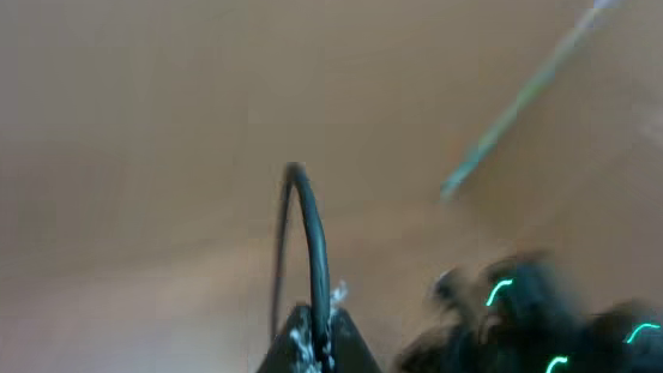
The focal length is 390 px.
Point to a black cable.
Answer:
(314,236)

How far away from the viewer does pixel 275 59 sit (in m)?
0.48

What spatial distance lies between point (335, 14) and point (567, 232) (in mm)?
775

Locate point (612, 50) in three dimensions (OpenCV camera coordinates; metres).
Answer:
(0.590, -0.285, 0.820)

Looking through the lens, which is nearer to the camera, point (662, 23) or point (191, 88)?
point (191, 88)

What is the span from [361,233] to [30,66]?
0.65 meters

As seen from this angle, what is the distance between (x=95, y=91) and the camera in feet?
1.25

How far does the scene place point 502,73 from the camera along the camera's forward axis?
815mm

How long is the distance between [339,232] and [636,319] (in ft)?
1.78

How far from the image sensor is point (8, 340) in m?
0.47

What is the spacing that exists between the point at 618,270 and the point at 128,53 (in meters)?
1.00

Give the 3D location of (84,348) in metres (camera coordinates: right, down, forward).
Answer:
(-0.320, 0.209, 0.494)

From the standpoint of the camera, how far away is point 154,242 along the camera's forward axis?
1.931 feet

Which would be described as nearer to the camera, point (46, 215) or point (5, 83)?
point (5, 83)

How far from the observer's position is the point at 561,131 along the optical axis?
0.91 metres

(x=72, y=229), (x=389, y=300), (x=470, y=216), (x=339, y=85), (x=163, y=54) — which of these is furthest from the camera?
(x=470, y=216)

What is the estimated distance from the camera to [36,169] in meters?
0.41

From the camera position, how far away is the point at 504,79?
2.739ft
